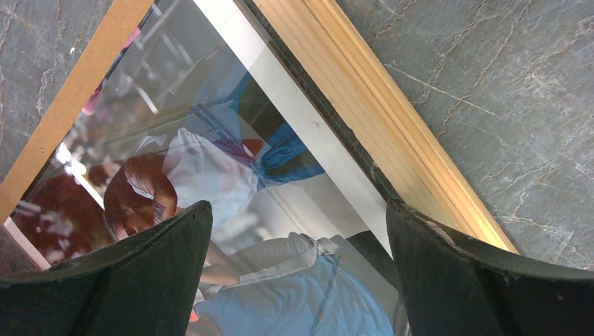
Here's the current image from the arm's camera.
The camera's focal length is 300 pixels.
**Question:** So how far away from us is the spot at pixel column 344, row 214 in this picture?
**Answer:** 0.163 meters.

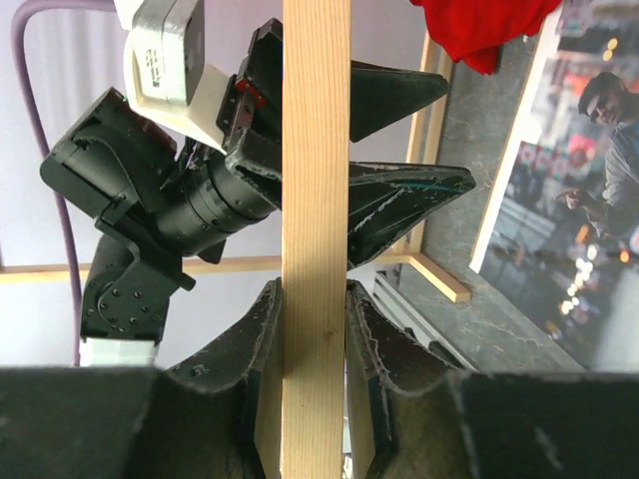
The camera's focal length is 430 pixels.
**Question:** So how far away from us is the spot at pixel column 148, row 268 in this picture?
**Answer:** 0.288 meters.

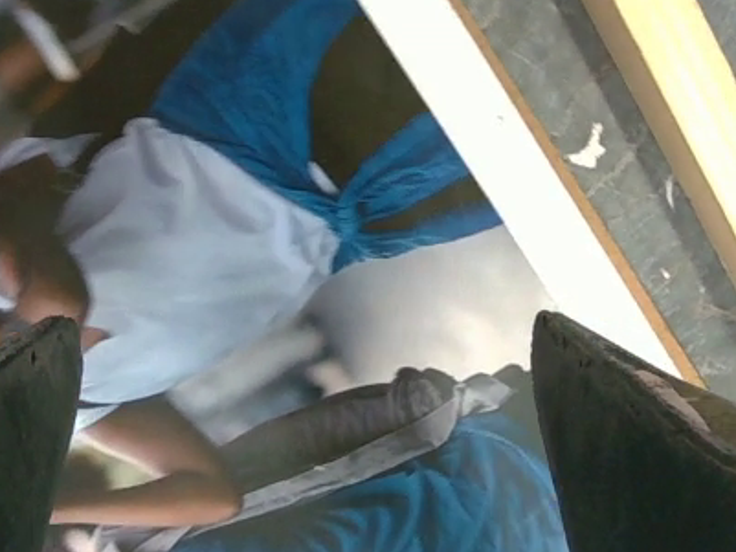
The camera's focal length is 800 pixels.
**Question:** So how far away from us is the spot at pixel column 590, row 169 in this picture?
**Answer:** 0.191 meters.

